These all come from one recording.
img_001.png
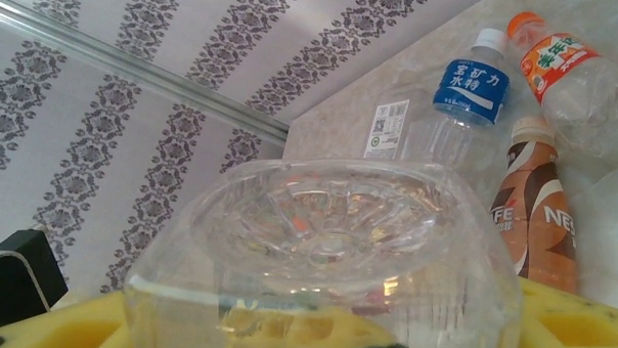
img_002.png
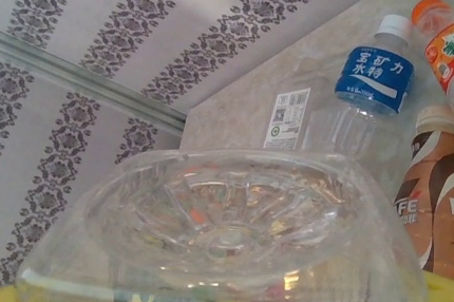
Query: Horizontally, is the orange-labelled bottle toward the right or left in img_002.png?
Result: Right
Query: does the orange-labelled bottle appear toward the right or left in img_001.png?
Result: Right
